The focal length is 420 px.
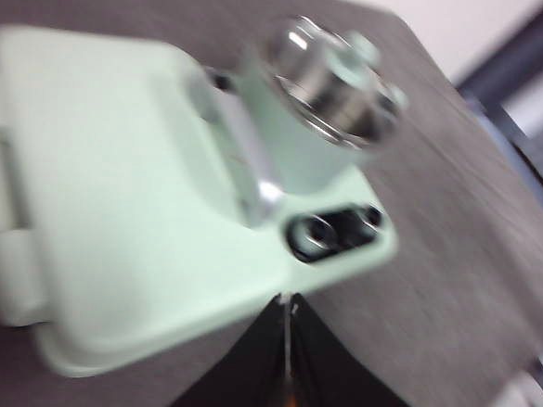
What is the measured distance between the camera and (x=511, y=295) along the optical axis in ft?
2.045

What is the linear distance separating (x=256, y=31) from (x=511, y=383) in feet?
1.987

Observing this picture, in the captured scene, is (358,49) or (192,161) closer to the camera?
(192,161)

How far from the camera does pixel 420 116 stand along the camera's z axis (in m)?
0.799

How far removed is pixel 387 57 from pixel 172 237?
0.736 meters

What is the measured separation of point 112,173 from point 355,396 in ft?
0.835

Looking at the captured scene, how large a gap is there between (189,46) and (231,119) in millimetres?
282

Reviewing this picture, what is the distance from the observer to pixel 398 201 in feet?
1.995

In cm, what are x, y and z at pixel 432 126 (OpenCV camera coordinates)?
(30.7, -14.7, 79.8)

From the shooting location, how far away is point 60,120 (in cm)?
29.2

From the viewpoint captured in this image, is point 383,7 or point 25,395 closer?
point 25,395

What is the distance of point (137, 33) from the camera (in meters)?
0.516

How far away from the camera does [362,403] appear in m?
0.070

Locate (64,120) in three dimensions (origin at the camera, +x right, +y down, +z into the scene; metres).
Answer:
(-0.141, -0.057, 0.294)

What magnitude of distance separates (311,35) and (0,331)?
0.367 m

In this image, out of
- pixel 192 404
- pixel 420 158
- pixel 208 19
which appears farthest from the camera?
pixel 420 158

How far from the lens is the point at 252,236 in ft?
1.038

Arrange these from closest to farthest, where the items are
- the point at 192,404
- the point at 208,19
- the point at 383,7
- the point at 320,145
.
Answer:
the point at 192,404 → the point at 320,145 → the point at 208,19 → the point at 383,7

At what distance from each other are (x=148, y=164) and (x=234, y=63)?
0.324 m

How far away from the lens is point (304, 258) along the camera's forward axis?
373mm

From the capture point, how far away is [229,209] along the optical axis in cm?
32.0

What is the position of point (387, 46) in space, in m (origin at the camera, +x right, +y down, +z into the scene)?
(0.248, -0.336, 0.900)

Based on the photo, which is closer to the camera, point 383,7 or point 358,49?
point 358,49
